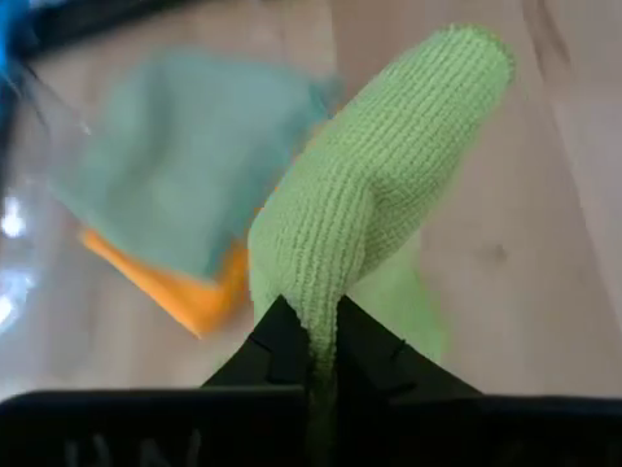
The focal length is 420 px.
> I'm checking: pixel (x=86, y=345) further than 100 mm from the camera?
Yes
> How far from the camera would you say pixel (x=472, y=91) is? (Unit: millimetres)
102
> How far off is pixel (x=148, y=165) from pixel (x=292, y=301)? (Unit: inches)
10.0
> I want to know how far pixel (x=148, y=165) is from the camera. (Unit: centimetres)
30.6
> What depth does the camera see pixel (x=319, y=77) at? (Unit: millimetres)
354
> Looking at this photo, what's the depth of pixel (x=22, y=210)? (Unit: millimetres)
414
